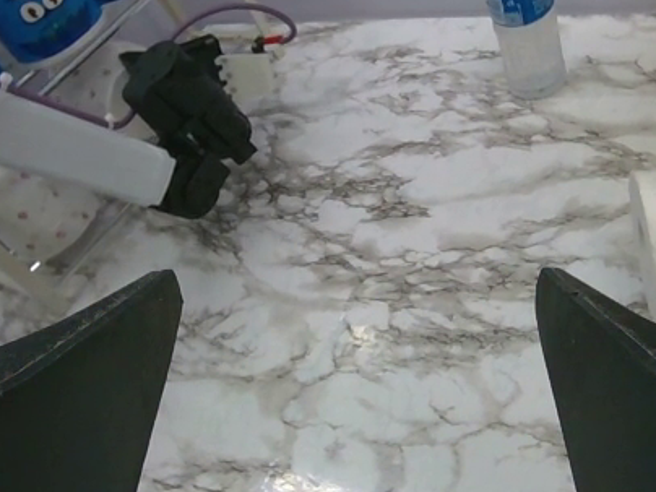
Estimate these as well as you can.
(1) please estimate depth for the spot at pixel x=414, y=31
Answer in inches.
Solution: 32.4 in.
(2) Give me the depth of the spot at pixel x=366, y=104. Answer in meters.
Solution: 0.761 m.
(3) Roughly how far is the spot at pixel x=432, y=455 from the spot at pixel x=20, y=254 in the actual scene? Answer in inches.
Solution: 20.5 in.
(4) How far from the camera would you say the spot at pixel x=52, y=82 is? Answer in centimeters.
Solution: 66.3 cm.
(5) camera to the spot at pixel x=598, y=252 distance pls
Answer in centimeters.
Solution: 51.8 cm.
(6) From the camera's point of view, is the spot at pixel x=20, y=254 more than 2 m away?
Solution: Nope.
